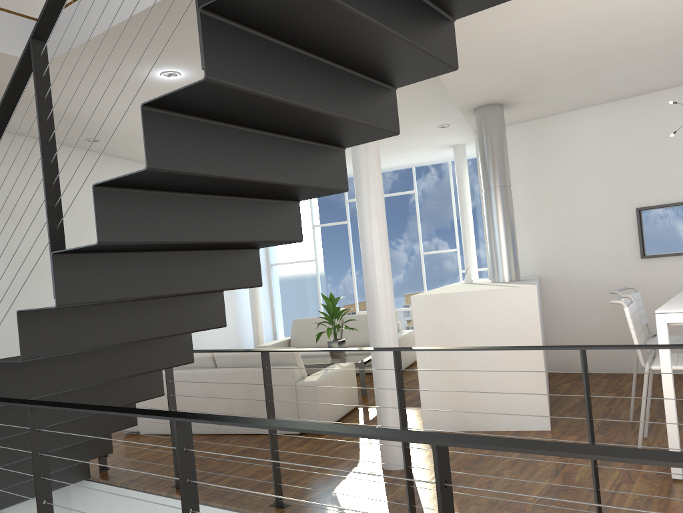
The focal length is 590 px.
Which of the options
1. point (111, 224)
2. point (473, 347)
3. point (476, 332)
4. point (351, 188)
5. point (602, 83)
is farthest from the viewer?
point (351, 188)

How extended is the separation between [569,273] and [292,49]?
4020 mm

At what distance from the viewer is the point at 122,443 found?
13.4 feet

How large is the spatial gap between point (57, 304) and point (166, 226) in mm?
402

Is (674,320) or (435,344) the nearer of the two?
(674,320)

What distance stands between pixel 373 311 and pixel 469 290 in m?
0.93

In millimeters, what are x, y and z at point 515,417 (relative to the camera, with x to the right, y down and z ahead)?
(1030, 856, 3492)

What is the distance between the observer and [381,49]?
1.74 metres

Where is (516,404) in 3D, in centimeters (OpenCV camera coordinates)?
(103, 78, 349)

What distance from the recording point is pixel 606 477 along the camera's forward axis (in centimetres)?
264

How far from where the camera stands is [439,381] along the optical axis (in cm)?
363

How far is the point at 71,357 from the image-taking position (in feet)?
7.66

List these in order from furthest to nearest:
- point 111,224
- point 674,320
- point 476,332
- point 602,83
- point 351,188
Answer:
1. point 351,188
2. point 602,83
3. point 476,332
4. point 674,320
5. point 111,224

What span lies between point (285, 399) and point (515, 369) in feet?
4.85

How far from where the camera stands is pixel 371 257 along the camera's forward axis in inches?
119

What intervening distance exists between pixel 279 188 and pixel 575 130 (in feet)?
12.3

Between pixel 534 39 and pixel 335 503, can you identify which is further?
pixel 534 39

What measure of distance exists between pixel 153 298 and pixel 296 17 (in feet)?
4.38

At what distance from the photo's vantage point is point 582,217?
496 cm

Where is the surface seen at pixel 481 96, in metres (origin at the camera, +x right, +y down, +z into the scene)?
(1.01, -1.26, 4.26)

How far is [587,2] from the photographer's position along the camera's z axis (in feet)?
9.31

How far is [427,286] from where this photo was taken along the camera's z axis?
8132mm
